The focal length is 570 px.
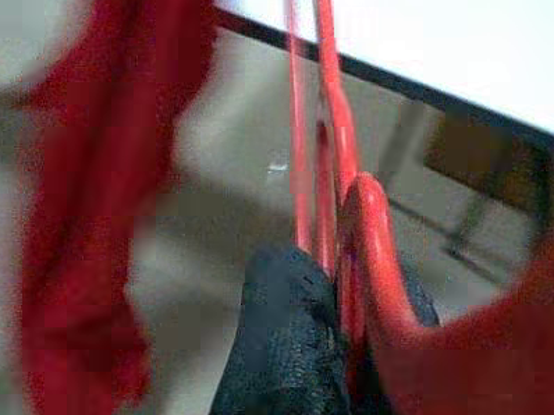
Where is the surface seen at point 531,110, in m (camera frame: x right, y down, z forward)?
(0.189, -0.072, 0.416)

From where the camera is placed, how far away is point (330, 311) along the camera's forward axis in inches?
2.85

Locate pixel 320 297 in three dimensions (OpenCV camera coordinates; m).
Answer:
(0.006, 0.012, 0.074)

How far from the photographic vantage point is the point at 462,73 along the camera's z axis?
1.444 feet

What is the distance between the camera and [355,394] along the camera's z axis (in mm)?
67

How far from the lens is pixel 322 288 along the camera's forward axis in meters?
0.077

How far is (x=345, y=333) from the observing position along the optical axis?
7.3cm

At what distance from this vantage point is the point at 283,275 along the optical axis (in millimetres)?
78

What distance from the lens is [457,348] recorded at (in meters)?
0.061

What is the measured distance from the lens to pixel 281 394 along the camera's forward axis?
6.1 cm

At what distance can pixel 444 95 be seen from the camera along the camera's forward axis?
1.367 ft

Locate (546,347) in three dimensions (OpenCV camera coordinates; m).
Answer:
(0.026, 0.013, 0.052)
